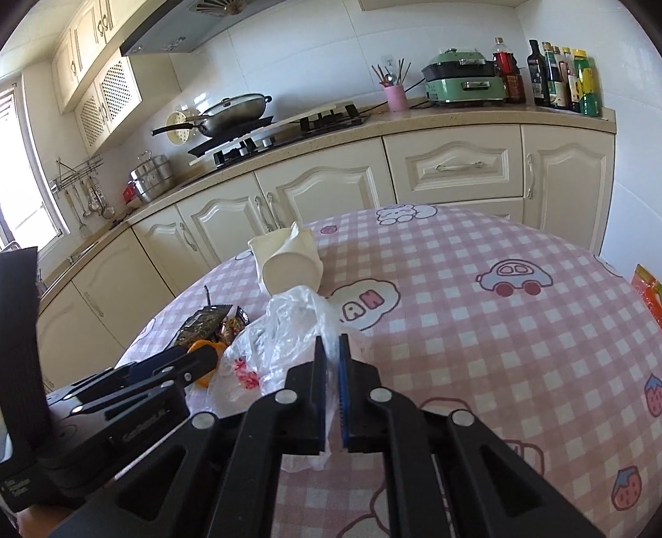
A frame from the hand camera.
distance camera to pixel (403, 279) ... 0.230 m.
pixel (317, 255) compared to pixel (178, 367), nearer ... Pixel (178, 367).
lens-to-pixel (287, 481) distance ... 0.114 m.
distance camera to pixel (434, 419) ... 0.071 m.
measured distance pixel (317, 255) to pixel (513, 223) ... 0.218 m.
pixel (513, 223) camera distance ... 0.240 m.
camera range to pixel (512, 225) ... 0.237 m.
